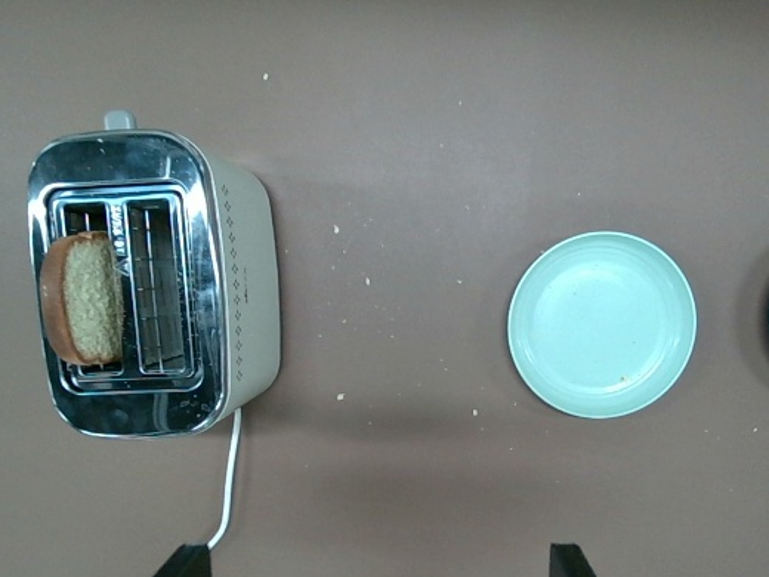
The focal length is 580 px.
**between the toaster and the blue plate near 602,311 which is further from camera**
The blue plate

**Determine whether the blue plate near 602,311 is narrower than 5 inches. Answer yes or no.**
No

**I'm wondering how far the blue plate near 602,311 is from the toaster near 185,215.**
16.7 inches

